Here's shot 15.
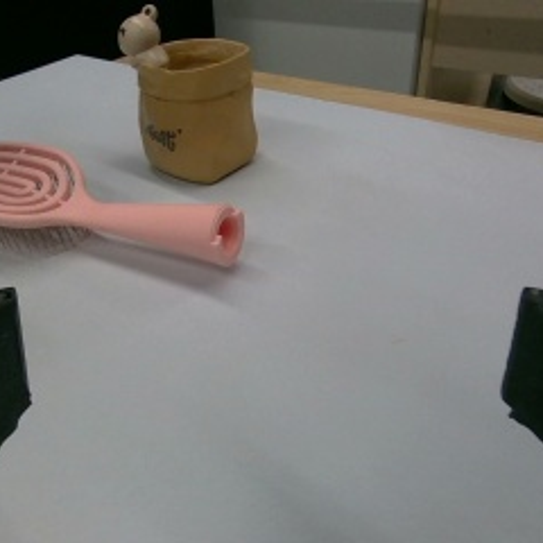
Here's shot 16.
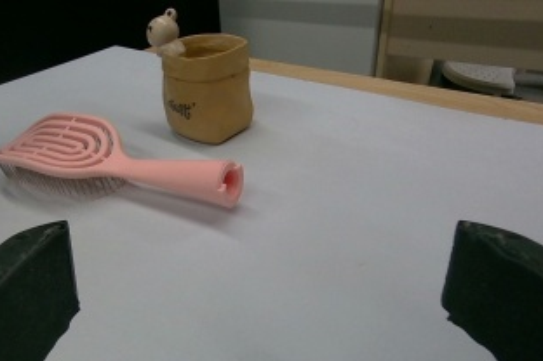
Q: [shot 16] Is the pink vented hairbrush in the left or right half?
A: Left.
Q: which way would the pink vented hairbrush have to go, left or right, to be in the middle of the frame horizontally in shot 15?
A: Right.
